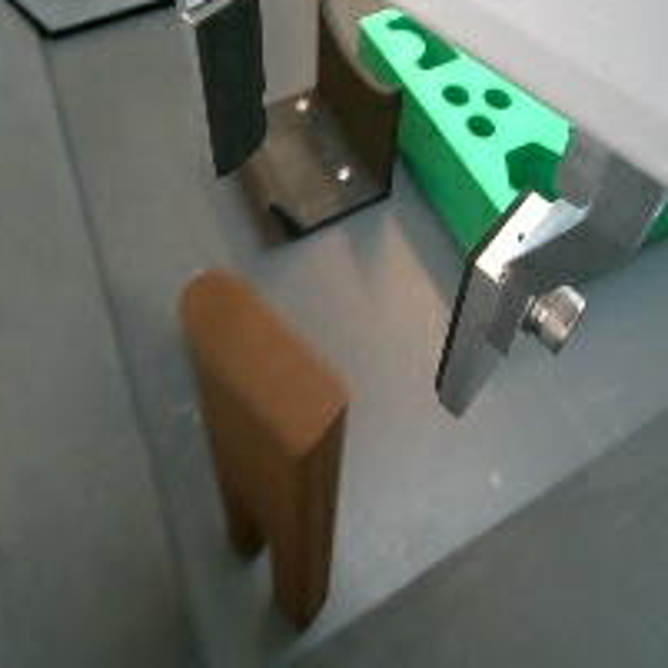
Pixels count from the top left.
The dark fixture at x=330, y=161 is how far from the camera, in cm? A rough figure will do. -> 43
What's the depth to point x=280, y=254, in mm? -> 387
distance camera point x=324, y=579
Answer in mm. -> 242
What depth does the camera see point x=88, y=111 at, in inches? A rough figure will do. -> 18
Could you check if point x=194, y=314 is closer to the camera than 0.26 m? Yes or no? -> yes
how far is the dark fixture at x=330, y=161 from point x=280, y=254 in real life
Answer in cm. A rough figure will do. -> 8
